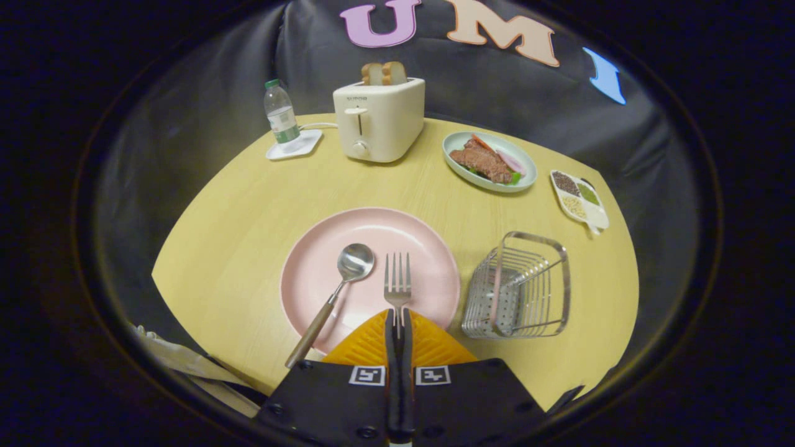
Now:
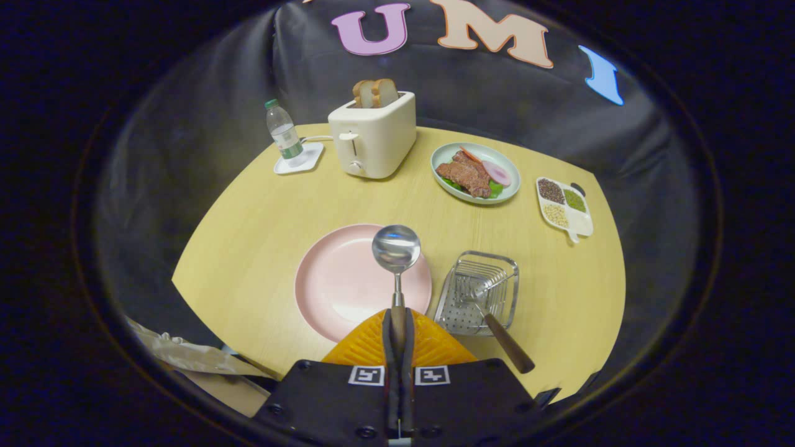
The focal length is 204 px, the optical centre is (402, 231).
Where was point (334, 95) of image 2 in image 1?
[336, 85]
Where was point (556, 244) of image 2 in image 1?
[576, 236]
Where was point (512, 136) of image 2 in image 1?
[518, 131]
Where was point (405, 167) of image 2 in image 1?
[414, 153]
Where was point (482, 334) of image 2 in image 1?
[516, 336]
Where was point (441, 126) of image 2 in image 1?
[447, 119]
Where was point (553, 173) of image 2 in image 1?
[564, 167]
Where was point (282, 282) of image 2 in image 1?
[267, 277]
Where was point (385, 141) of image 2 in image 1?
[394, 122]
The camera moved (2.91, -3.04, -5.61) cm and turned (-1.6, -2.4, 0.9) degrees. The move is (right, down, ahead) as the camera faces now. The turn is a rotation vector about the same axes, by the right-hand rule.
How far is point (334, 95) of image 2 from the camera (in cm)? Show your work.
Same point in image 1: (336, 85)
Lens distortion: too large to triangulate
Estimated depth ~ 57.5 cm
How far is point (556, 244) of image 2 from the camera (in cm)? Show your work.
Same point in image 1: (576, 236)
Lens distortion: too large to triangulate
Estimated depth ~ 30.7 cm
